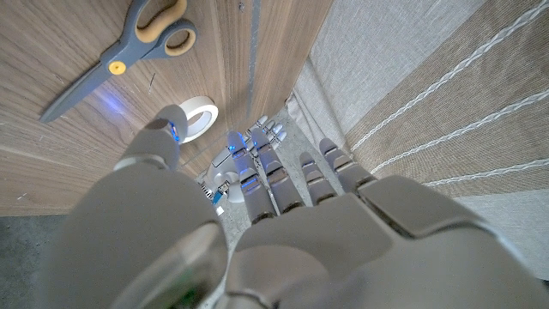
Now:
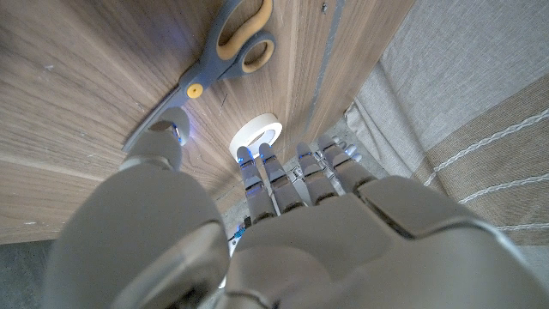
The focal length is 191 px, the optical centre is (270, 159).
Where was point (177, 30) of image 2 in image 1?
[94, 12]
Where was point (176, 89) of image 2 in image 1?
[97, 65]
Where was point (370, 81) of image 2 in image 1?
[304, 74]
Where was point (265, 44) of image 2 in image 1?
[187, 32]
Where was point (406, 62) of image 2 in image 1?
[327, 59]
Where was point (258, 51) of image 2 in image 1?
[181, 37]
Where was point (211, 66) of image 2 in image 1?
[132, 47]
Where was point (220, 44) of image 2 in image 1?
[139, 27]
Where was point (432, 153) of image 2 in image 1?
[349, 136]
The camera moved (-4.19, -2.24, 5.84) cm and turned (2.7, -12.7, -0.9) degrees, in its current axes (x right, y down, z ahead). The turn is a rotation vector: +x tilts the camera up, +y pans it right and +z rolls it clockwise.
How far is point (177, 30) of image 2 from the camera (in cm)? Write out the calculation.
Same point in image 1: (94, 12)
Lens distortion: small, but non-square pixels can throw off triangulation
Depth by eye: about 15.0 cm
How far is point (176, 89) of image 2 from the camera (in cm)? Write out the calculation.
Same point in image 1: (97, 65)
Lens distortion: small, but non-square pixels can throw off triangulation
Depth by eye: about 18.5 cm
